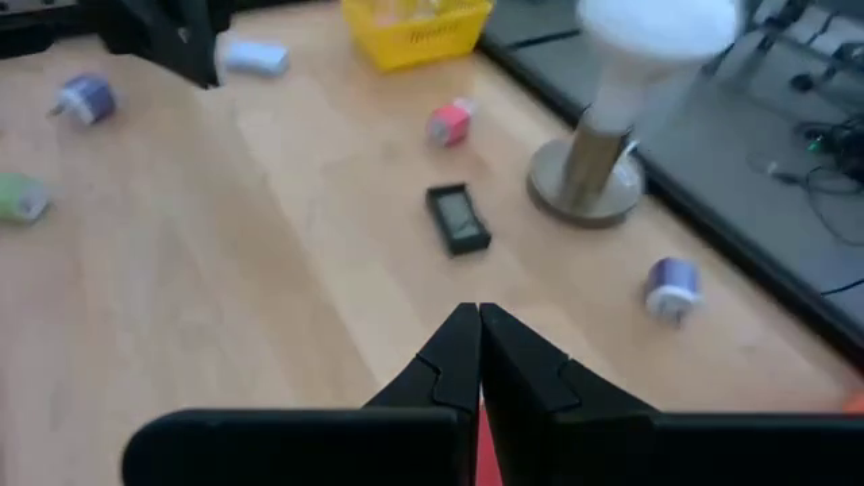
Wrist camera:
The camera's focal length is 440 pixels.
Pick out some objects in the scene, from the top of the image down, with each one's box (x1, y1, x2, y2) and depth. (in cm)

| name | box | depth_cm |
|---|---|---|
| white table lamp | [528, 0, 740, 227] | 36.4 |
| green bottle | [0, 173, 50, 223] | 31.0 |
| black rectangular device | [427, 184, 491, 255] | 35.8 |

